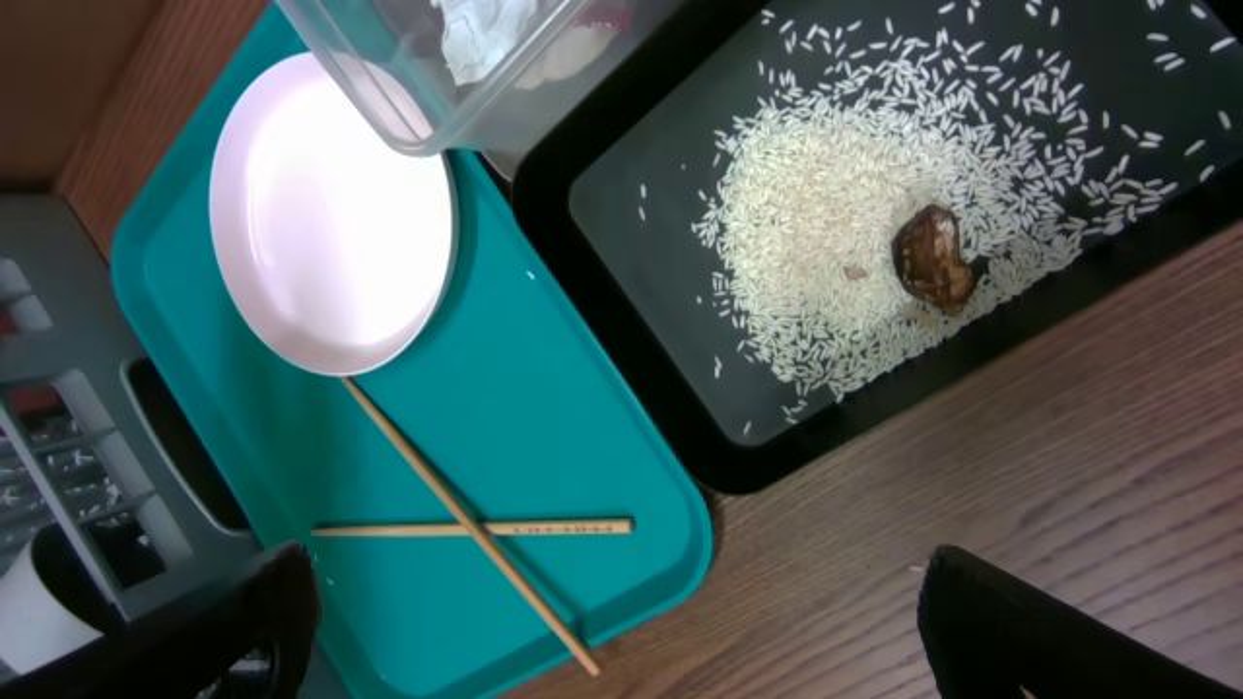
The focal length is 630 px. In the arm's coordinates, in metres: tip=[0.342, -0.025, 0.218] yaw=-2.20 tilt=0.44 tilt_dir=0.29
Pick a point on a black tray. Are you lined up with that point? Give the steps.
Black tray: at (735, 466)
Where the gripper would land: (781, 348)
Gap right in the image ≈ -0.019 m
Gap up in the image ≈ -0.059 m
Image right, in the arm's axes = (cos(yaw), sin(yaw)) = (cos(-2.20), sin(-2.20)) = (-0.589, -0.808)
Image up, in the arm's axes = (-sin(yaw), cos(yaw)) = (0.808, -0.589)
Move = gap right × image right + gap up × image up = -0.019 × (-0.589, -0.808) + (-0.059) × (0.808, -0.589) = (-0.036, 0.050) m
Goal = tip + move = (0.342, -0.025) + (-0.036, 0.050) = (0.306, 0.025) m
Distance to move = √((-0.036)² + 0.050²) = 0.062 m
Lined up (within 0.02 m)? 0.062 ≥ 0.02, so no
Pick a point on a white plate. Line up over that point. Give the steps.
White plate: at (335, 232)
Where the gripper would land: (781, 348)
Gap right in the image ≈ -0.270 m
Gap up in the image ≈ 0.055 m
Image right, in the arm's axes = (cos(yaw), sin(yaw)) = (cos(-2.20), sin(-2.20)) = (-0.589, -0.808)
Image up, in the arm's axes = (-sin(yaw), cos(yaw)) = (0.808, -0.589)
Move = gap right × image right + gap up × image up = -0.270 × (-0.589, -0.808) + 0.055 × (0.808, -0.589) = (0.203, 0.186) m
Goal = tip + move = (0.342, -0.025) + (0.203, 0.186) = (0.545, 0.161) m
Distance to move = √(0.203² + 0.186²) = 0.275 m
Lined up before the move (within 0.02 m)? 0.275 ≥ 0.02, so no
